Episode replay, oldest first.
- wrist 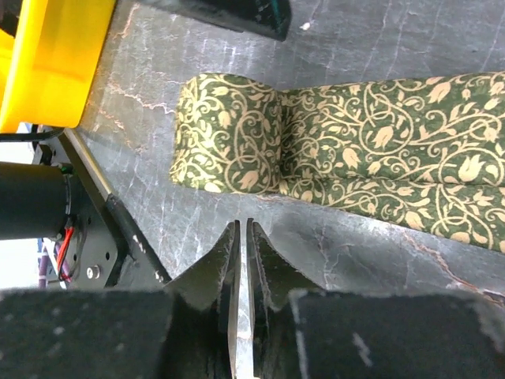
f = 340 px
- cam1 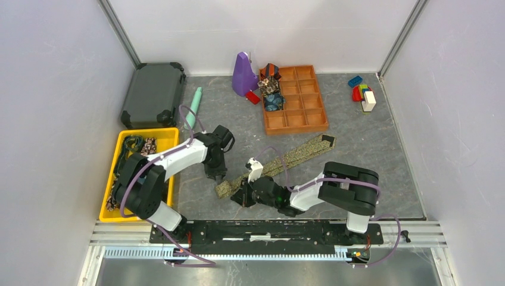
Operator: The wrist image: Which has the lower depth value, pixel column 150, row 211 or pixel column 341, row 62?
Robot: Pixel column 341, row 62.
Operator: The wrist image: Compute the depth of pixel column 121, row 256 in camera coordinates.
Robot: 9.5in.
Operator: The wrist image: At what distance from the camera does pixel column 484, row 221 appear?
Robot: 4.1in.
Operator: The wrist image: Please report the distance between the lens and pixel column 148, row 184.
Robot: 9.2in.
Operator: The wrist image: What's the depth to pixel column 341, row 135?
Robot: 5.1in.
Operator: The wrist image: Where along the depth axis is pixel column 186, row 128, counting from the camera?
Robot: 5.0in.
